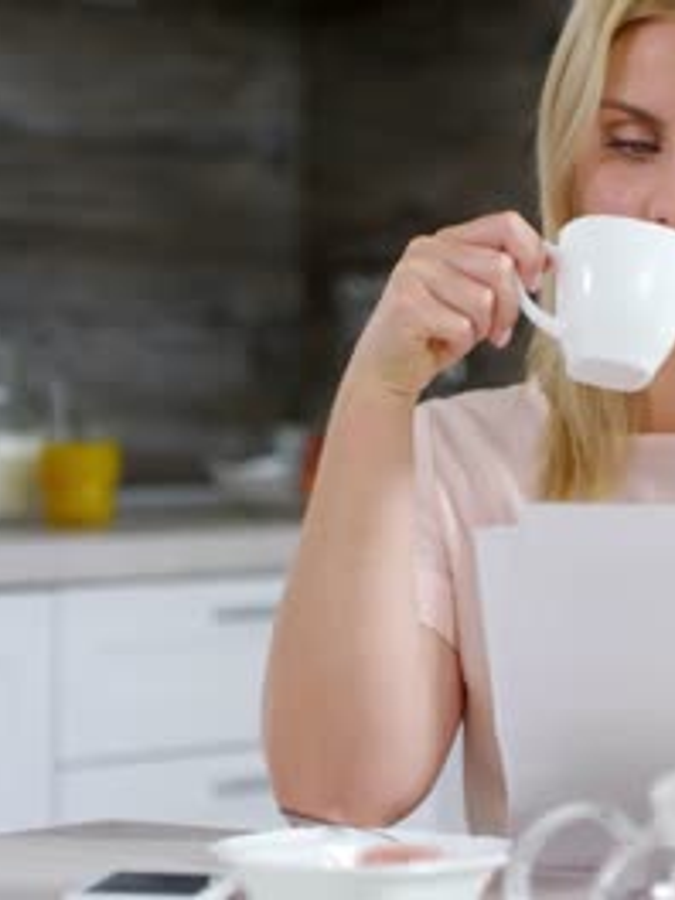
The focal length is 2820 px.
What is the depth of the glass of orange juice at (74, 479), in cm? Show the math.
Edges: (79, 440), (79, 529)
Real span ≈ 11.8 cm
Apparent span = 529 - 440 = 89 px
Distance from the camera = focal length · real span / apparent span = 2820 · 11.8 / 89 = 373.9 cm
